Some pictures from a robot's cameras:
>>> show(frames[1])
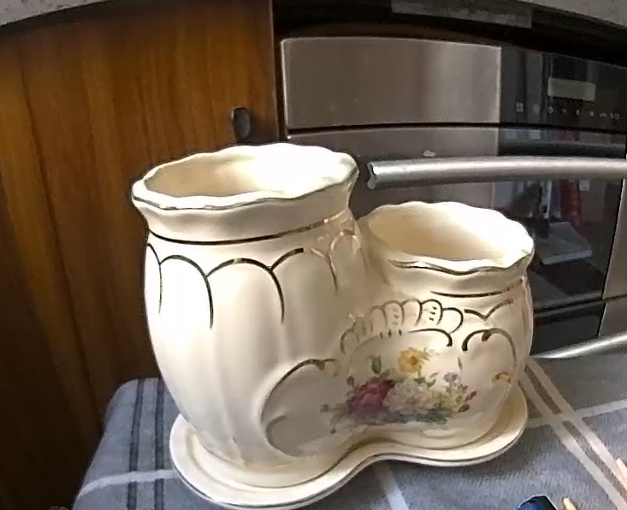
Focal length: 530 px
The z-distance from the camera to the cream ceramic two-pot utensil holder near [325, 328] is 0.185 m.
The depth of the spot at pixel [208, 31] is 0.362 m.
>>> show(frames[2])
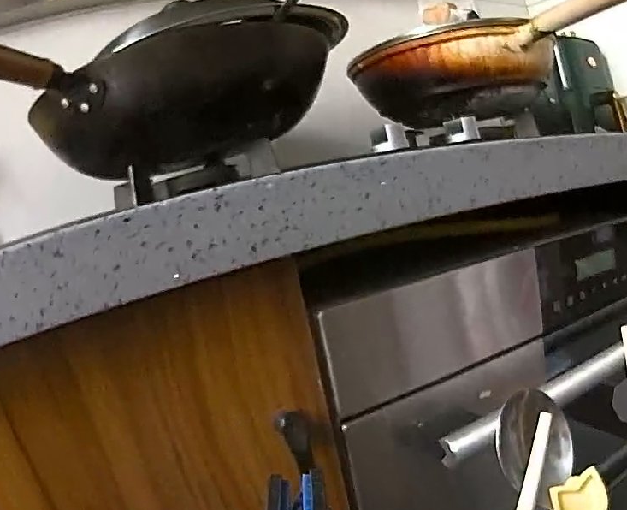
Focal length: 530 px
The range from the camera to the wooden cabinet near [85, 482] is 0.257 m.
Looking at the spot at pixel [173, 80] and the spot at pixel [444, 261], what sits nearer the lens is the spot at pixel [444, 261].
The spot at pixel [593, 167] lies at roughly 0.402 m from the camera.
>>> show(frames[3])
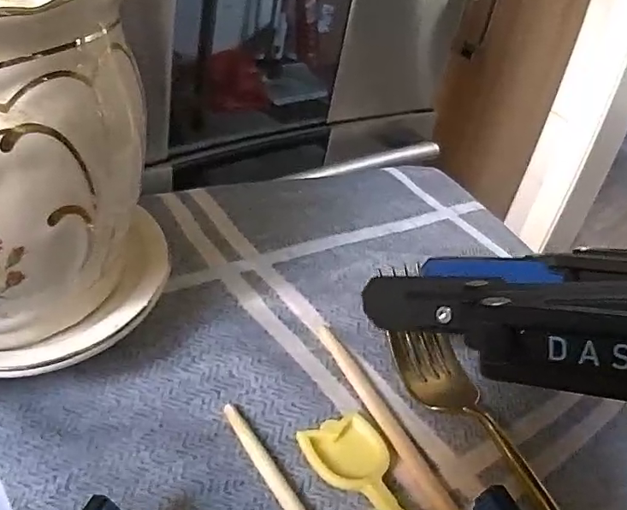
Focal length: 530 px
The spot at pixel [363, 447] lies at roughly 0.153 m from the camera.
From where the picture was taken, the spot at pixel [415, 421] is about 0.167 m away.
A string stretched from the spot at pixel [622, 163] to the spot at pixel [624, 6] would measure 1.773 m.
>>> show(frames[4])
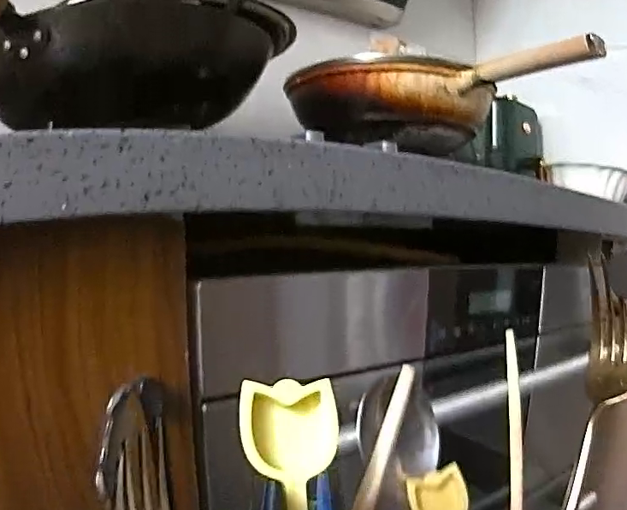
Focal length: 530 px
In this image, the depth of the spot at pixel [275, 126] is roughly 1.001 m.
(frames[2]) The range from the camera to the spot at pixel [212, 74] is 0.466 m.
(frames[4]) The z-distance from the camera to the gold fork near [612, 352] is 0.185 m.
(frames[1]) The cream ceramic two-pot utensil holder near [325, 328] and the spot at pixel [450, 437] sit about 0.095 m from each other.
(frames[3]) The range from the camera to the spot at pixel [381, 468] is 0.146 m.
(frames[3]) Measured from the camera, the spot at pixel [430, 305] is 0.160 m away.
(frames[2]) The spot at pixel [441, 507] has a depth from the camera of 0.371 m.
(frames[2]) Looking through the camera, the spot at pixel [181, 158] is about 0.529 m away.
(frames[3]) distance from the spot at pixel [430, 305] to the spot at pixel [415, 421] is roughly 0.040 m
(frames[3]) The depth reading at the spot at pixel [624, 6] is 0.782 m.
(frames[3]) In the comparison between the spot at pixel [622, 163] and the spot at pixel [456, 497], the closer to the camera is the spot at pixel [456, 497].
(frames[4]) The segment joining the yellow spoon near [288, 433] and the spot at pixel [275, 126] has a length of 0.923 m.
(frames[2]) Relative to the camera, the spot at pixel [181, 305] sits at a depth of 0.284 m.
